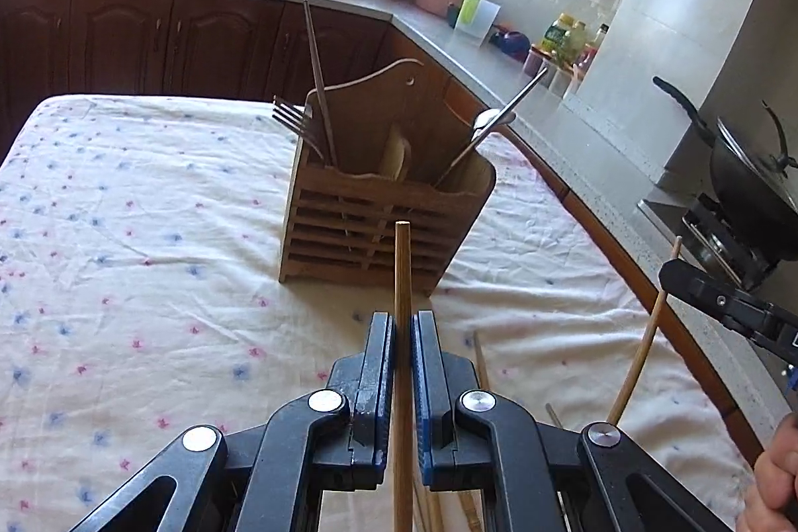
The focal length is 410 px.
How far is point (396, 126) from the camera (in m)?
0.33
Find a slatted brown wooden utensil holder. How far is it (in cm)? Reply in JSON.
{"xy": [342, 213], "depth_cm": 30.2}
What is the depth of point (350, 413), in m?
0.07
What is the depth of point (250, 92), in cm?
129.1
